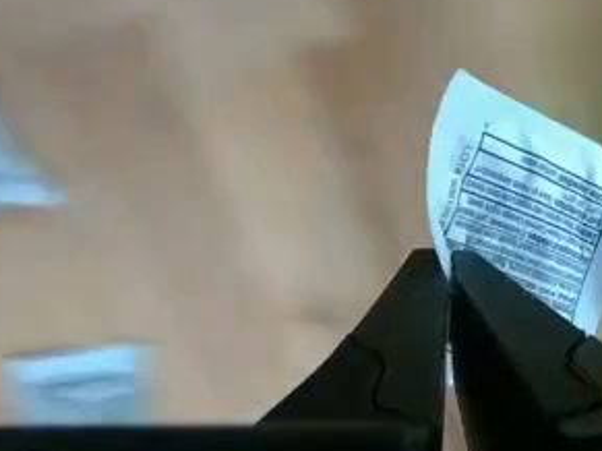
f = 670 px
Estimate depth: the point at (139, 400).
198 mm

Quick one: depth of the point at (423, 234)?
194 mm

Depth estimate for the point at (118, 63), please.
161 mm

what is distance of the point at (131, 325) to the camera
189 mm

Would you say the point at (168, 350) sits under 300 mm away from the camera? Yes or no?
yes

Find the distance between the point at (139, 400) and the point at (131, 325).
24 mm

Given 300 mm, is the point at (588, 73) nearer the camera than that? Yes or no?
yes

